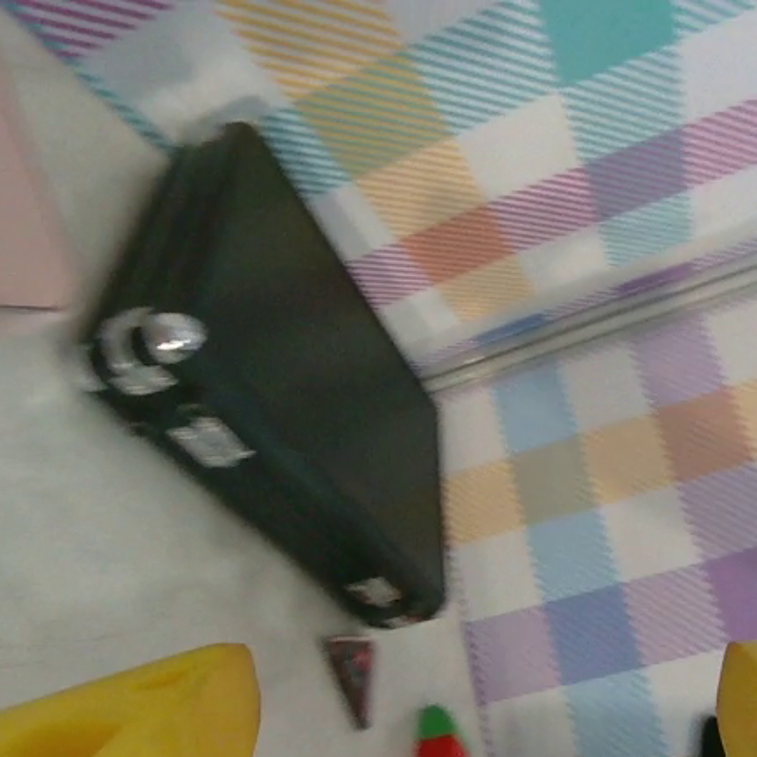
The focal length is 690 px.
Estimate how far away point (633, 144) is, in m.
0.58
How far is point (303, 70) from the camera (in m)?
0.44
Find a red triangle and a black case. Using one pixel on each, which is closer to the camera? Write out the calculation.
Red triangle: pixel (348, 654), depth: about 45.3 cm
Black case: pixel (233, 341), depth: about 31.8 cm
Compare the depths: 31.8 < 45.3
Closer: black case
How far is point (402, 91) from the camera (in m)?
0.48
